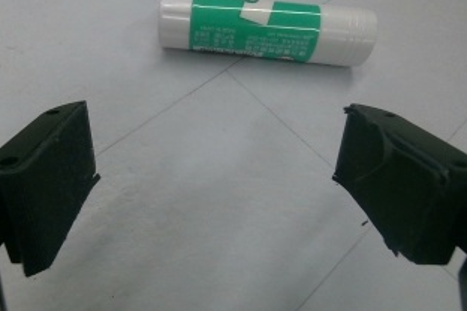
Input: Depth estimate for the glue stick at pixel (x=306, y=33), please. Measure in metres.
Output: Close to 0.140 m.
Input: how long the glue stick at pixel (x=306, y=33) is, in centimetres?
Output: Estimated 9.5 cm.
